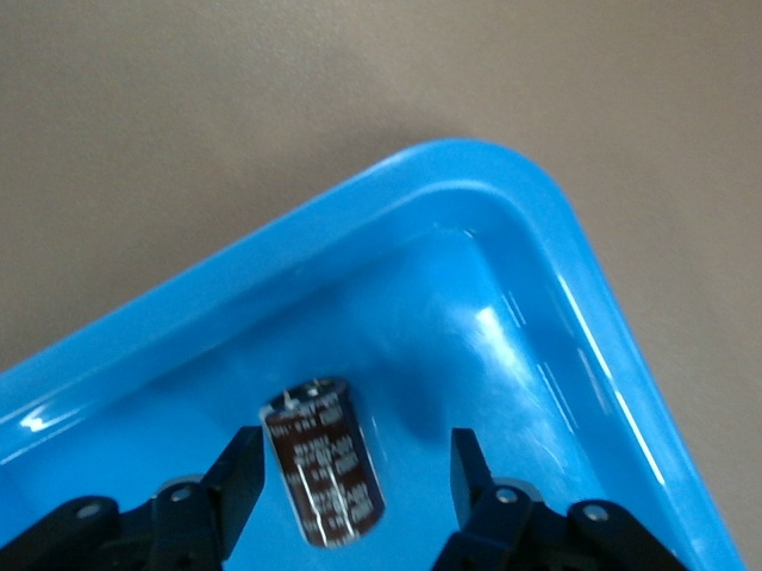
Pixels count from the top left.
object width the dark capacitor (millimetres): 26
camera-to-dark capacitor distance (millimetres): 137
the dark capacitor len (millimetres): 50
